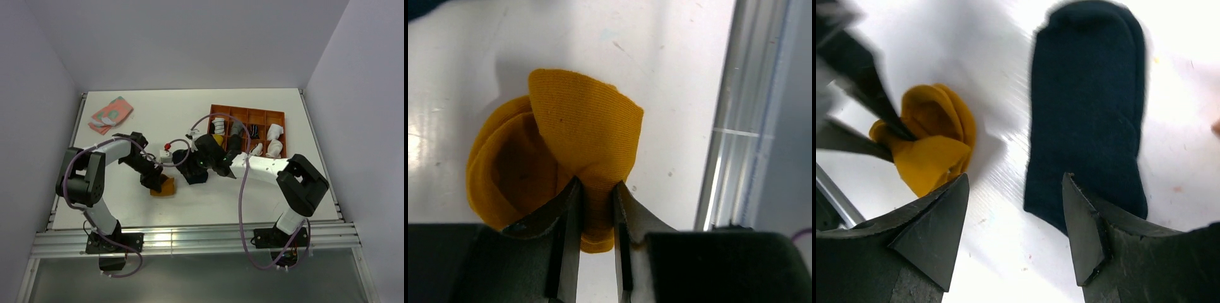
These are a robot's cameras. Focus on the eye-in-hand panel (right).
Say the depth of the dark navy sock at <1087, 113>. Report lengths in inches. 7.3
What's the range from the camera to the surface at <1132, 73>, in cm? 17.0
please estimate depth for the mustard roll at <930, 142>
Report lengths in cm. 20.1
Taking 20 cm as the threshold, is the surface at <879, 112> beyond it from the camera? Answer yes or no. No.
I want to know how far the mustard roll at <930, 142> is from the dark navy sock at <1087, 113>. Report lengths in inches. 5.0
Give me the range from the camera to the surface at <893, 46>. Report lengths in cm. 26.2
